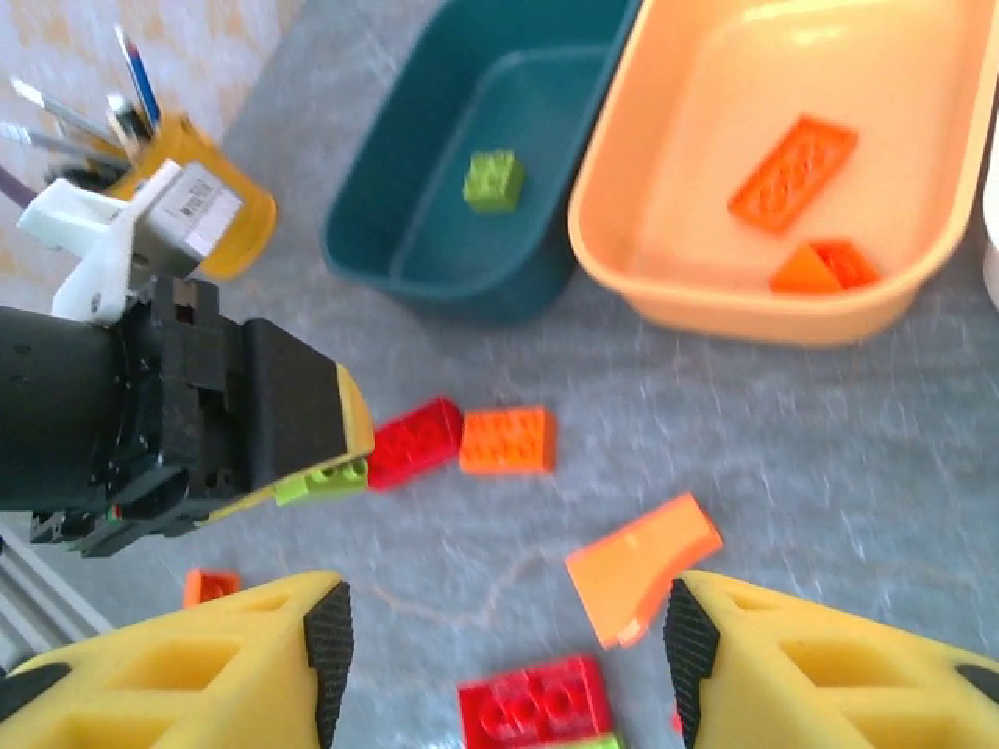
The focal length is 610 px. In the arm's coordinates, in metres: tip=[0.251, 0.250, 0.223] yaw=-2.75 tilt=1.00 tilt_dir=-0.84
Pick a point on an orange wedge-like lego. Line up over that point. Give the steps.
Orange wedge-like lego: at (640, 570)
Going straight down, the gripper lands at: (730, 643)
Error right in the picture ≈ -0.027 m
Error up in the picture ≈ 0.029 m
Picture right, in the arm's axes = (cos(yaw), sin(yaw)) = (cos(-2.75), sin(-2.75)) = (-0.924, -0.382)
Picture up, in the arm's axes = (-sin(yaw), cos(yaw)) = (0.382, -0.924)
Move = error right * picture right + error up * picture up = -0.027 * (-0.924, -0.382) + 0.029 * (0.382, -0.924) = (0.036, -0.016) m
New position = tip + move = (0.251, 0.250) + (0.036, -0.016) = (0.287, 0.234) m
Distance to move = sqrt(0.036^2 + (-0.016)^2) = 0.039 m
Lined up to begin with (within 0.02 m)? 0.039 >= 0.02, so no
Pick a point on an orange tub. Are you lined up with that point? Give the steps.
Orange tub: at (656, 234)
Going straight down, the gripper lands at: (730, 643)
Error right in the picture ≈ -0.006 m
Error up in the picture ≈ 0.214 m
Picture right, in the arm's axes = (cos(yaw), sin(yaw)) = (cos(-2.75), sin(-2.75)) = (-0.924, -0.382)
Picture up, in the arm's axes = (-sin(yaw), cos(yaw)) = (0.382, -0.924)
Move = error right * picture right + error up * picture up = -0.006 * (-0.924, -0.382) + 0.214 * (0.382, -0.924) = (0.087, -0.195) m
New position = tip + move = (0.251, 0.250) + (0.087, -0.195) = (0.338, 0.055) m
Distance to move = sqrt(0.087^2 + (-0.195)^2) = 0.214 m
Lined up (within 0.02 m)? 0.214 >= 0.02, so no
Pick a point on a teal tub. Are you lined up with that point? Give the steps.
Teal tub: at (422, 234)
Going straight down, the gripper lands at: (730, 643)
Error right in the picture ≈ -0.168 m
Error up in the picture ≈ 0.272 m
Picture right, in the arm's axes = (cos(yaw), sin(yaw)) = (cos(-2.75), sin(-2.75)) = (-0.924, -0.382)
Picture up, in the arm's axes = (-sin(yaw), cos(yaw)) = (0.382, -0.924)
Move = error right * picture right + error up * picture up = -0.168 * (-0.924, -0.382) + 0.272 * (0.382, -0.924) = (0.259, -0.187) m
New position = tip + move = (0.251, 0.250) + (0.259, -0.187) = (0.510, 0.063) m
Distance to move = sqrt(0.259^2 + (-0.187)^2) = 0.319 m
Lined up (within 0.02 m)? 0.319 >= 0.02, so no
